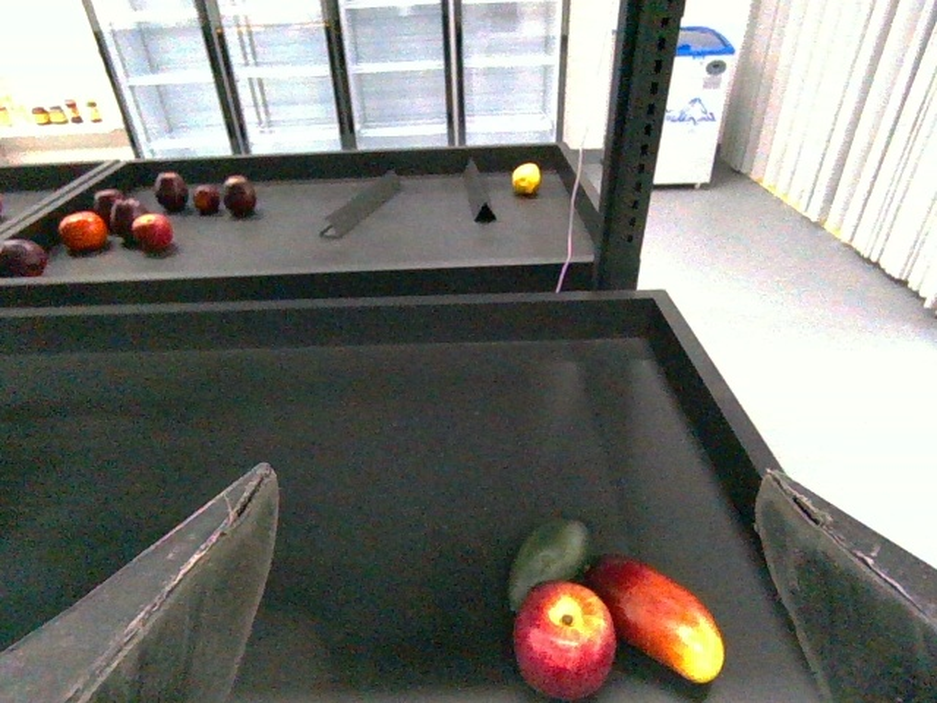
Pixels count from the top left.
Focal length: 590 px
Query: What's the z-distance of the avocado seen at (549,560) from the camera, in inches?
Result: It's roughly 20.1 inches from the lens.
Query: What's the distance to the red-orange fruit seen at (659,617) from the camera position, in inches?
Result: Looks like 18.2 inches.
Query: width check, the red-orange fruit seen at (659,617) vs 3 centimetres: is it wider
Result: Yes.
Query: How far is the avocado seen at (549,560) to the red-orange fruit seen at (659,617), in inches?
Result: Estimated: 3.9 inches.
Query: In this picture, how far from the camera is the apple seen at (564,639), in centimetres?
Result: Somewhere near 43.1 centimetres.
